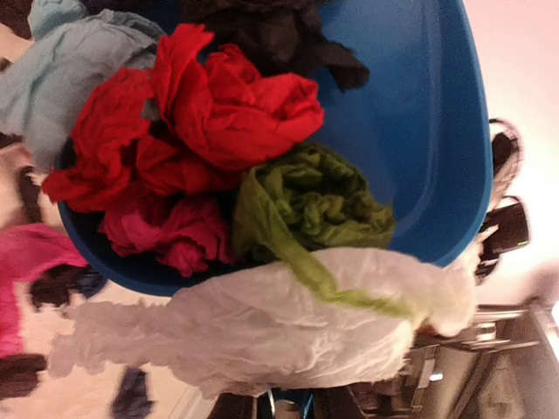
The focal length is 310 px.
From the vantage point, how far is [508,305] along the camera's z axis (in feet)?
2.302

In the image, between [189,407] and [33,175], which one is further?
[189,407]

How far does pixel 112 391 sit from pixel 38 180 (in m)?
0.183

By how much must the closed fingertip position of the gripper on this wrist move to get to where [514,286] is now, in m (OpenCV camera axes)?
(0.659, 0.166, 0.585)

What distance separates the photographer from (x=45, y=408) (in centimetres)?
13.8

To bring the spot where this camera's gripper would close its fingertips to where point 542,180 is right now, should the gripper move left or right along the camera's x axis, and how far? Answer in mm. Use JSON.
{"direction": "right", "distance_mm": 644}

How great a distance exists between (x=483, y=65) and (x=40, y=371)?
2.769 feet

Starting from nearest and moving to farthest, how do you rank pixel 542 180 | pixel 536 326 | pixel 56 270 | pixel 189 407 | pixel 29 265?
pixel 29 265, pixel 56 270, pixel 189 407, pixel 542 180, pixel 536 326

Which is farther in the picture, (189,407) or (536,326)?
(536,326)

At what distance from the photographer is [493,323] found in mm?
725

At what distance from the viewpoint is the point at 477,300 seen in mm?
733

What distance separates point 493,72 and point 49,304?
2.693 feet

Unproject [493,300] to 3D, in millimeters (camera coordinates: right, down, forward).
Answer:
(614, 261, 714)

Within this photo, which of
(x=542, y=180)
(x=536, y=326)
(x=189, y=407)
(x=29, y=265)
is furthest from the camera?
(x=536, y=326)

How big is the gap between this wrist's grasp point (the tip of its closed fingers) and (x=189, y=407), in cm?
31.7

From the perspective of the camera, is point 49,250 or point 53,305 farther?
point 53,305

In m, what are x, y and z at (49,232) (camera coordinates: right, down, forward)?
(-0.137, 0.013, 0.147)

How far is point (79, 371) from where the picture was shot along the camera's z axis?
176mm

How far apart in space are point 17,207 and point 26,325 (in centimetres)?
7.5

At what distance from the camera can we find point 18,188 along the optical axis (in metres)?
0.139

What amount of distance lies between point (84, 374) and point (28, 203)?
0.443 feet

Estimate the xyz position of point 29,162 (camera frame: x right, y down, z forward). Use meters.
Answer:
(-0.156, -0.029, 0.146)

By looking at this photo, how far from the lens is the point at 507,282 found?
2.244 ft

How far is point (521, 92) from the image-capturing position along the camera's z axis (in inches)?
20.33

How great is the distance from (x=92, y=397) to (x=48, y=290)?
104mm

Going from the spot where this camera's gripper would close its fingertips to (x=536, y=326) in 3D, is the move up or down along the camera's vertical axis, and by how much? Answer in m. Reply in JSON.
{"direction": "down", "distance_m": 0.277}

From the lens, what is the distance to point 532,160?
1.833 feet
